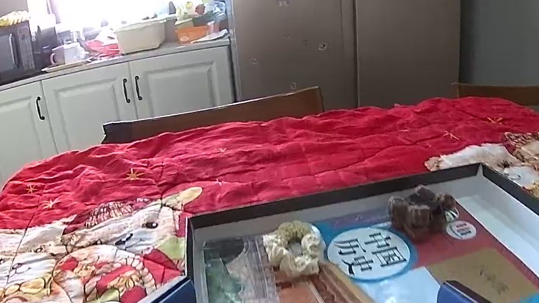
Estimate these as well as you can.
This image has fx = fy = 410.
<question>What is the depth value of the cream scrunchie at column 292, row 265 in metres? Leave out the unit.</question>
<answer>0.318</answer>
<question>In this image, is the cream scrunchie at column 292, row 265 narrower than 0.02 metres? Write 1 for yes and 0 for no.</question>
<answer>0</answer>
